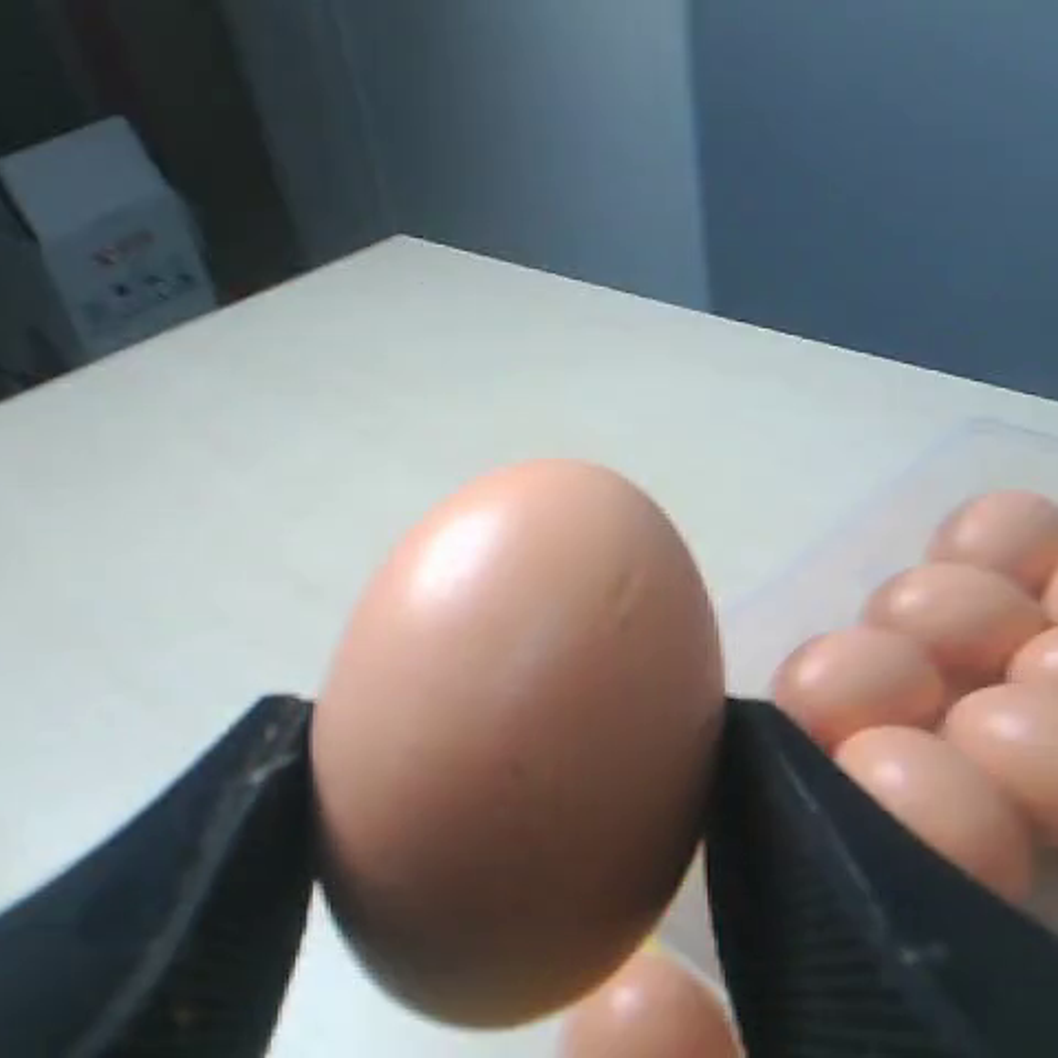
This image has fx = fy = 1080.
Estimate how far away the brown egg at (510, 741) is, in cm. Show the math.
Actual size ≈ 3.9 cm
Edge pixels: (319, 703), (710, 781)
Size in pixels = √((710 − 319)² + (781 − 703)²) = 399 px
Depth = focal length × actual size / size in pixels = 1080 × 3.9 / 399 = 10.6 cm
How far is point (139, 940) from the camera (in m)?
0.071
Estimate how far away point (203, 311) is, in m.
1.643
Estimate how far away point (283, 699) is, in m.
0.114
